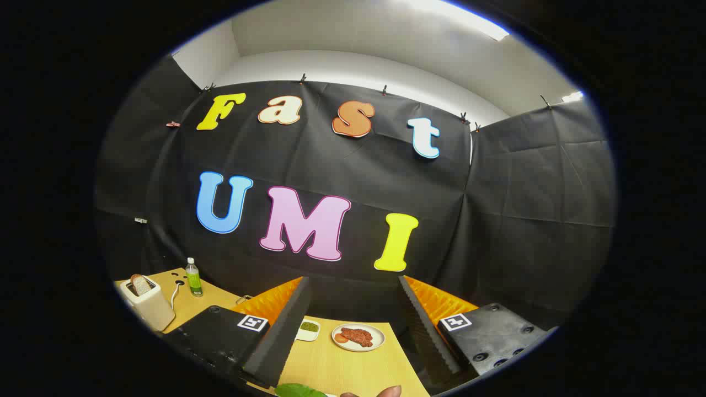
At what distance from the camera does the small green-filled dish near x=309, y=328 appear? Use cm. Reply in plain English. The small green-filled dish near x=309, y=328 lies at roughly 50.2 centimetres from the camera.
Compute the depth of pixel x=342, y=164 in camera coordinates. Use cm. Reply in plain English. The range from the camera to pixel x=342, y=164 is 76.6 centimetres.
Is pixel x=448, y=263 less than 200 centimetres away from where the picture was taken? yes
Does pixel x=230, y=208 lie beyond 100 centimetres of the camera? no
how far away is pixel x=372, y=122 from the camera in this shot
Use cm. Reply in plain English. In camera coordinates, pixel x=372, y=122 has a depth of 81.3 centimetres.
